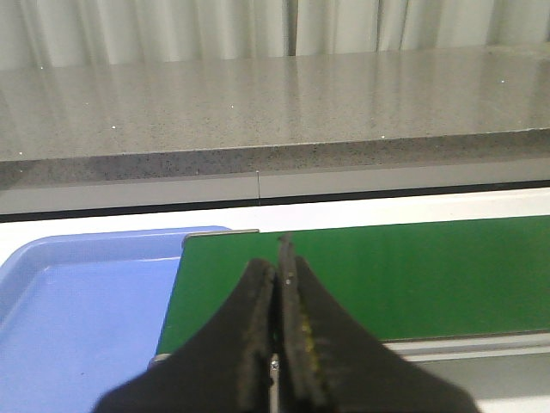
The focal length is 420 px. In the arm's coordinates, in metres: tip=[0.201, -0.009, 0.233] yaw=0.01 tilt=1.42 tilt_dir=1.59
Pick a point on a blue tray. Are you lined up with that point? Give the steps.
Blue tray: at (84, 297)
Spot straight below the gripper: below the picture
Offset right in the picture ≈ -0.205 m
Offset up in the picture ≈ 0.257 m
Picture right, in the arm's axes = (cos(yaw), sin(yaw)) = (cos(0.01), sin(0.01)) = (1.000, 0.010)
Picture up, in the arm's axes = (-sin(yaw), cos(yaw)) = (-0.010, 1.000)
Move = offset right × picture right + offset up × picture up = -0.205 × (1.000, 0.010) + 0.257 × (-0.010, 1.000) = (-0.208, 0.255) m
New position = tip + move = (0.201, -0.009) + (-0.208, 0.255) = (-0.007, 0.246) m
Length of the move = √((-0.208)² + 0.255²) = 0.329 m
Lined up (within 0.02 m)? 0.329 ≥ 0.02, so no
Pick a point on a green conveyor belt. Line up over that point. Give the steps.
Green conveyor belt: at (451, 279)
Spot straight below the gripper: below the picture
Offset right in the picture ≈ 0.148 m
Offset up in the picture ≈ 0.193 m
Picture right, in the arm's axes = (cos(yaw), sin(yaw)) = (cos(0.01), sin(0.01)) = (1.000, 0.010)
Picture up, in the arm's axes = (-sin(yaw), cos(yaw)) = (-0.010, 1.000)
Move = offset right × picture right + offset up × picture up = 0.148 × (1.000, 0.010) + 0.193 × (-0.010, 1.000) = (0.146, 0.194) m
New position = tip + move = (0.201, -0.009) + (0.146, 0.194) = (0.347, 0.185) m
Length of the move = √(0.146² + 0.194²) = 0.243 m
Lined up to begin with (within 0.02 m)? 0.243 ≥ 0.02, so no
